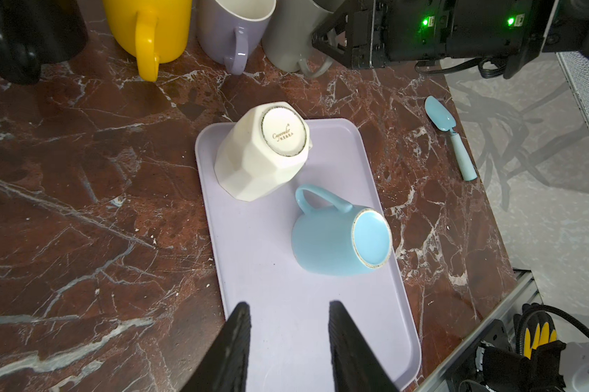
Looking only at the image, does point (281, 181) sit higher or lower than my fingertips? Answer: higher
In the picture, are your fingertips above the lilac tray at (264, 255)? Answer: no
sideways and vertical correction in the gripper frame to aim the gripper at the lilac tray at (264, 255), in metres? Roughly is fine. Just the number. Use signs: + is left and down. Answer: (+0.03, +0.12)
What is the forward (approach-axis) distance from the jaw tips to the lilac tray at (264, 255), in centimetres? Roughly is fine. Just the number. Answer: 16
